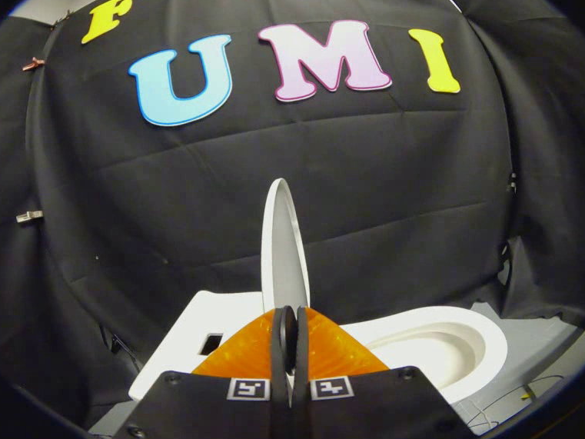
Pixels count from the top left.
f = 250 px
(1) Let me know the depth of the surface at (296,67). Write numbers in words.
Solution: sixty centimetres
(2) Report the point-to-point distance between the surface at (174,105) and the surface at (296,67). Write numbers in words.
Solution: thirty-seven centimetres
(3) How far is the surface at (191,201) from me, looking through this camera? Write numbers in words.
Solution: sixty-five centimetres
(4) The surface at (257,103) is how far from the surface at (111,166)? Write numbers in words.
Solution: forty-eight centimetres
(5) Is it the case that the surface at (257,103) lies farther from the camera than the surface at (437,244)? Write 1 for yes and 0 for no.
Solution: 0
(6) Give me the direct distance from the surface at (237,304) to the surface at (437,244). Write numbers in words.
Solution: seventy centimetres
(7) Now determine: the surface at (174,105) or the surface at (237,304), which is farther from the camera?
Solution: the surface at (174,105)
